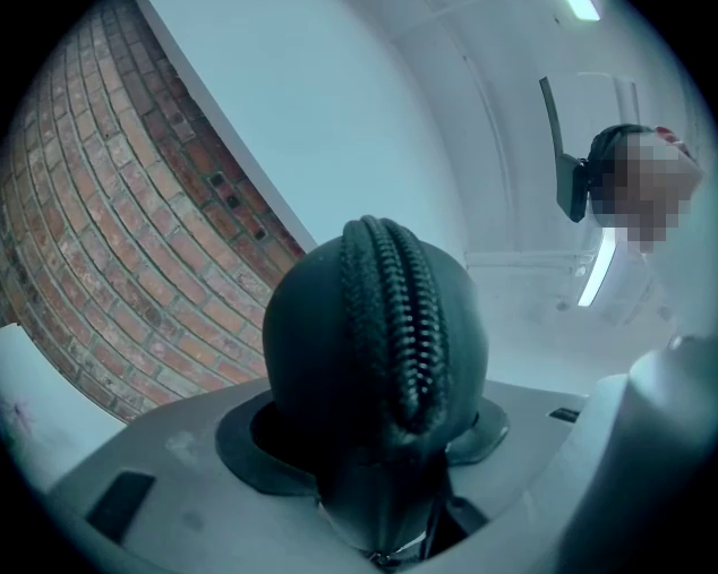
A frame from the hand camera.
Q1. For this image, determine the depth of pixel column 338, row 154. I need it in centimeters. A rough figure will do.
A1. ~44 cm

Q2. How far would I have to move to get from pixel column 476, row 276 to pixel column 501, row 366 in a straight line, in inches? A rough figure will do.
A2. ~72 in

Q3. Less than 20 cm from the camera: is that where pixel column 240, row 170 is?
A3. Nope

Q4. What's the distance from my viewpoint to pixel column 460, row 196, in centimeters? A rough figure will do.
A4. ~155 cm

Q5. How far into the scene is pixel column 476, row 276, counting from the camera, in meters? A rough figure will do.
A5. ~1.81 m

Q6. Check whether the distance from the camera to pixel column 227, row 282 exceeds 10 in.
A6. Yep

